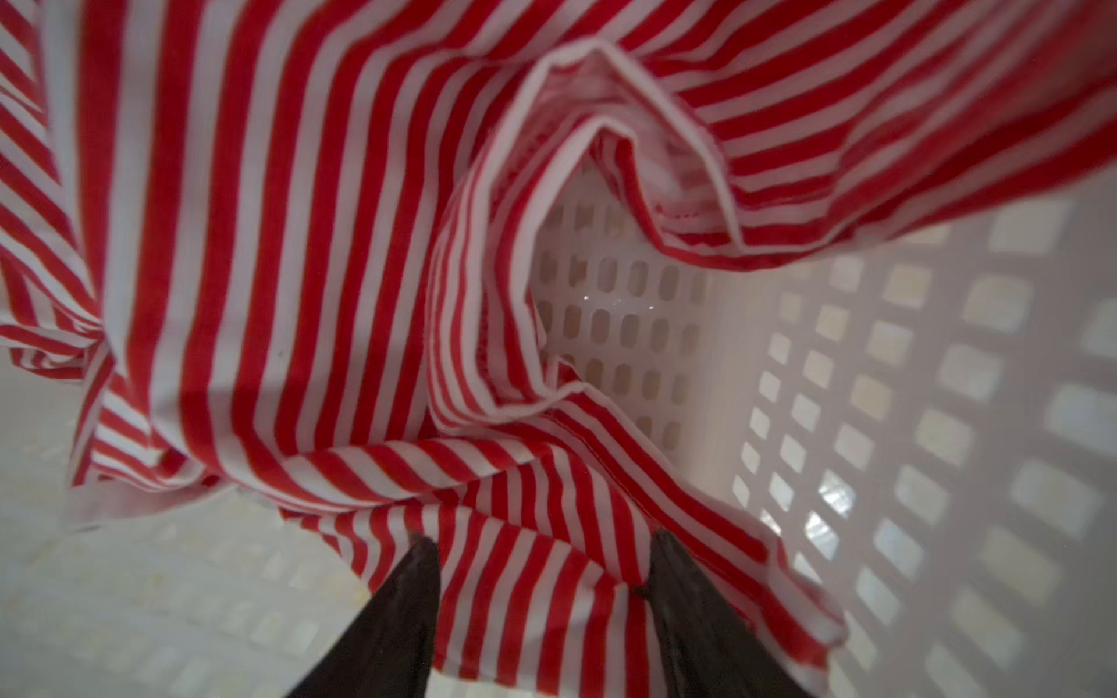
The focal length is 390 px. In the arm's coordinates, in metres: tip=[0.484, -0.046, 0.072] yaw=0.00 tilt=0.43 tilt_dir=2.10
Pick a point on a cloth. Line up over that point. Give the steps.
Cloth: at (284, 175)
Going straight down, the gripper lands at: (573, 463)
Error right in the picture ≈ -0.056 m
Error up in the picture ≈ 0.084 m
Picture right, in the arm's axes = (cos(yaw), sin(yaw)) = (cos(0.00), sin(0.00)) = (1.000, 0.000)
Picture up, in the arm's axes = (-sin(yaw), cos(yaw)) = (0.000, 1.000)
Move = error right × picture right + error up × picture up = -0.056 × (1.000, 0.000) + 0.084 × (0.000, 1.000) = (-0.056, 0.084) m
New position = tip + move = (0.484, -0.046) + (-0.056, 0.084) = (0.428, 0.038) m
Length of the move = √((-0.056)² + 0.084²) = 0.101 m
Lined up to begin with (within 0.02 m)? 0.101 ≥ 0.02, so no
